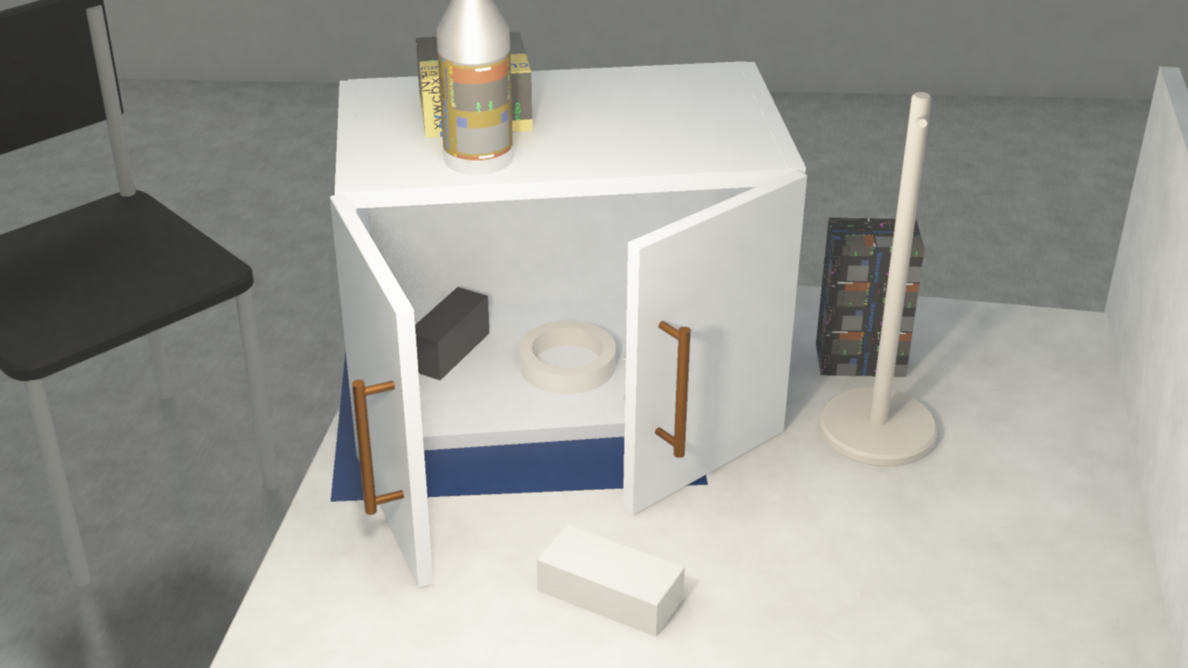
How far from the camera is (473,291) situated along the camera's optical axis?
170.5 cm

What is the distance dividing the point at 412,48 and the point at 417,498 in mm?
3058

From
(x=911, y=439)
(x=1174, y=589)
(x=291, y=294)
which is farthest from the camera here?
(x=291, y=294)

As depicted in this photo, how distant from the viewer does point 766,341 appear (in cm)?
151.4

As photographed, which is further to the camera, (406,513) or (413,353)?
(406,513)

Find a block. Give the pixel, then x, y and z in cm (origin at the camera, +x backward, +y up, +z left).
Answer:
(451, 332), at (-164.6, 0.1, 15.1)

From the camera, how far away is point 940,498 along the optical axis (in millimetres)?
1523

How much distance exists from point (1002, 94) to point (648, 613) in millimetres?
3225

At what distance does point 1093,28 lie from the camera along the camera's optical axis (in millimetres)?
4143

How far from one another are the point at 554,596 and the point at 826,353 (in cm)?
44.9

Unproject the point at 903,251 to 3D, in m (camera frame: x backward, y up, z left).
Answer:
(-1.480, 0.078, -0.294)

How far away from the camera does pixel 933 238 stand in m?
3.628

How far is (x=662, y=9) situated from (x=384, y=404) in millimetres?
2961

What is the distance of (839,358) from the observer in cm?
167.9

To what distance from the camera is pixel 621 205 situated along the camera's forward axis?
172.2 cm

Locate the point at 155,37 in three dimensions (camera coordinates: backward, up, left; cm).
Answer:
(-426.2, 81.2, 120.0)

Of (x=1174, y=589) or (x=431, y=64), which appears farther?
(x=431, y=64)

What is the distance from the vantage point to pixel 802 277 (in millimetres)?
3484
